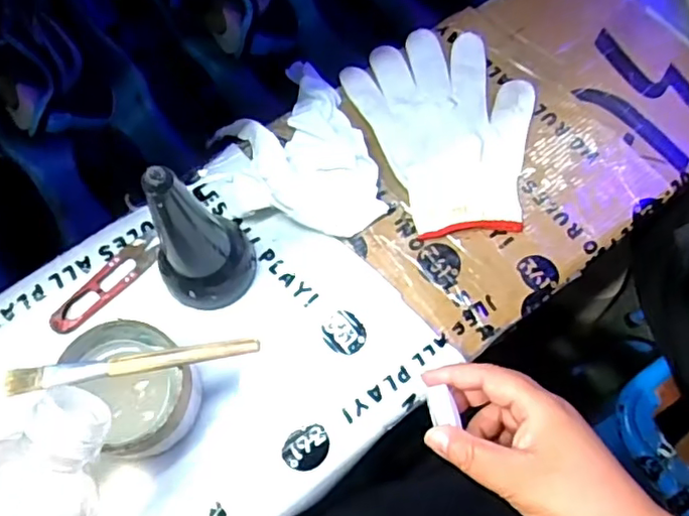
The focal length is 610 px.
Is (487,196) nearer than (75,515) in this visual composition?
No

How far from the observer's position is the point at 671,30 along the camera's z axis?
21.84 inches

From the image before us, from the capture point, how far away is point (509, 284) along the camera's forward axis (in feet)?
1.533

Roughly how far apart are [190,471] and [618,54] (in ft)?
1.631

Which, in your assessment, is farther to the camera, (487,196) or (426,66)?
(426,66)

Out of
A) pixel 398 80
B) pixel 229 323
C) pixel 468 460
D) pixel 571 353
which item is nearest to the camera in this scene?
pixel 468 460

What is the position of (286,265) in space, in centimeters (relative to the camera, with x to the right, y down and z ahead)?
(-4.4, 0.6, 46.8)

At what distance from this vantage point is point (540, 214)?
1.608 ft

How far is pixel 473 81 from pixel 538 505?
34.9 centimetres

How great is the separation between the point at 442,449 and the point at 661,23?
17.77 inches

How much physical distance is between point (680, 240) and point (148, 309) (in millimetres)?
794

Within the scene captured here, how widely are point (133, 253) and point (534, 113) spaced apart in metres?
0.347

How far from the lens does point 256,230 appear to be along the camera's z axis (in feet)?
1.577

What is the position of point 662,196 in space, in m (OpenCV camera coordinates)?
(0.258, -0.050, 0.496)

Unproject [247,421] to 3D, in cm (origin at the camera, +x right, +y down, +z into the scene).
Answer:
(-6.7, 11.4, 42.5)

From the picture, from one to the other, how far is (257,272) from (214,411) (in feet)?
0.348

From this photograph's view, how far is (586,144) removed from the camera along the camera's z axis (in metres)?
0.507

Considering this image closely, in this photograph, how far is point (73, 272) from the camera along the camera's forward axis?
0.458m

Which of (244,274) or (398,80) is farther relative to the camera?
(398,80)

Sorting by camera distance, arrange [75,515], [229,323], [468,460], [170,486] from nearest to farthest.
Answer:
1. [75,515]
2. [468,460]
3. [170,486]
4. [229,323]

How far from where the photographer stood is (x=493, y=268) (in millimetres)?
471

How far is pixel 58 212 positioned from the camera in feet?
1.780

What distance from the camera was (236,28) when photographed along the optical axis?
0.564m
